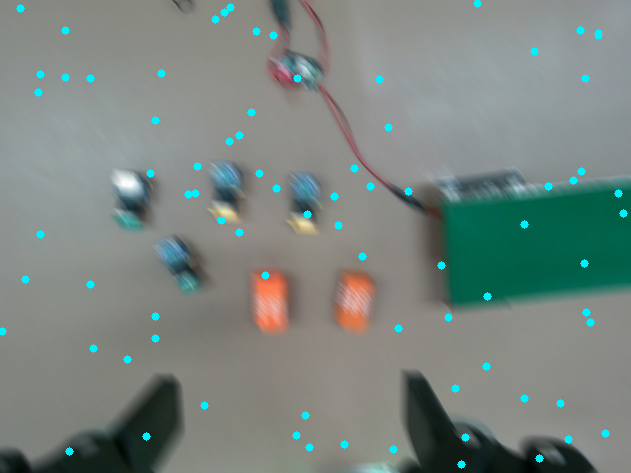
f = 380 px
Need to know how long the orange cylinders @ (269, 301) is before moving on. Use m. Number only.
0.086
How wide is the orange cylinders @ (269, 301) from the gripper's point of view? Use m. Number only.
0.046
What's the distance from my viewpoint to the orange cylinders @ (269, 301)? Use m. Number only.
0.571
